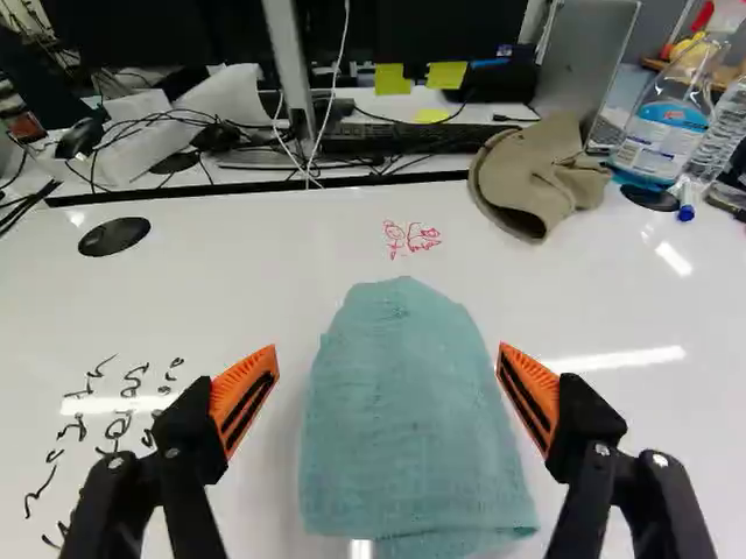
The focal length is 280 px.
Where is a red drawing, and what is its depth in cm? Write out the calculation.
Pixel: (421, 238)
Edge pixels: (388, 240), (436, 229)
Size in pixels = √((436 - 388)² + (240 - 229)²) = 49 px
True size ≈ 7.1 cm
Distance = focal length × true size / size in pixels = 280 × 7.1 / 49 = 40.6 cm
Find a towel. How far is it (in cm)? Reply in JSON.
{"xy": [410, 462], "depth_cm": 14.9}
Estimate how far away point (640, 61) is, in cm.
184.9
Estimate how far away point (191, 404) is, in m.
0.118
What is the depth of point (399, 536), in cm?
13.0
